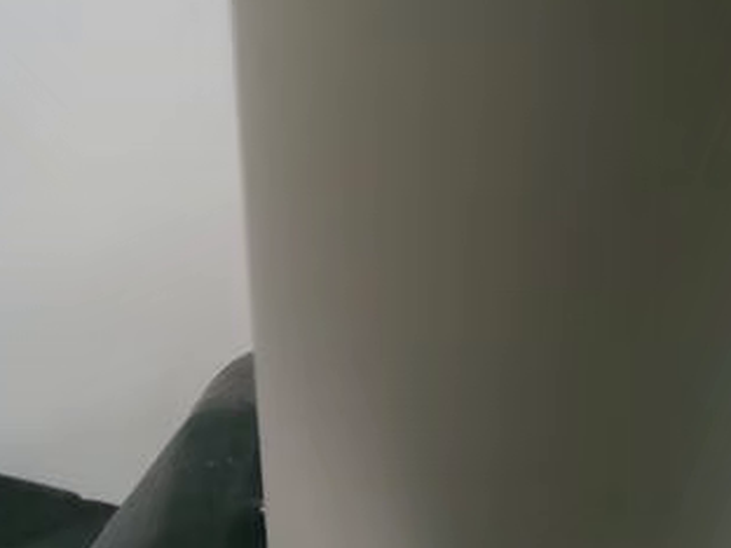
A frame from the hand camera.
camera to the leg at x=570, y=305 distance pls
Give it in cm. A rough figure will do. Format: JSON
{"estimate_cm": 5}
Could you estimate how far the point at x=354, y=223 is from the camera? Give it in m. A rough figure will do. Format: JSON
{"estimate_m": 0.06}
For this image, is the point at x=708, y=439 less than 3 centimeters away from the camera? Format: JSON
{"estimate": false}
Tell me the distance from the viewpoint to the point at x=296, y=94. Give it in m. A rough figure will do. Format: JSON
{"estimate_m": 0.06}
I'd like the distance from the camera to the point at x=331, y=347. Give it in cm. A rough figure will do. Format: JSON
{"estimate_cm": 6}
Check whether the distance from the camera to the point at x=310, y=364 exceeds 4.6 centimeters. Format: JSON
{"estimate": true}
